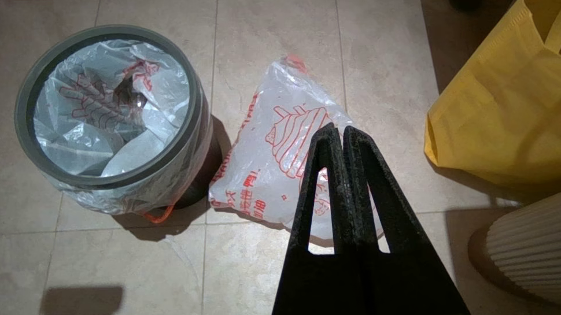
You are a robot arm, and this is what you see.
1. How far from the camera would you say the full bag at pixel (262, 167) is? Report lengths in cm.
About 66.7 cm.
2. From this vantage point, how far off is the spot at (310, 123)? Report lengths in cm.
About 68.0 cm.
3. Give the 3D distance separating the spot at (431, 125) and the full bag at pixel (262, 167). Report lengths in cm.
About 37.3 cm.
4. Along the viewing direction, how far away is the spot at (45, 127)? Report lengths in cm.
About 57.8 cm.
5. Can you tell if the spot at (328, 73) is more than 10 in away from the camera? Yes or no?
Yes.
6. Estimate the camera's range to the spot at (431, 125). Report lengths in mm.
About 762 mm.
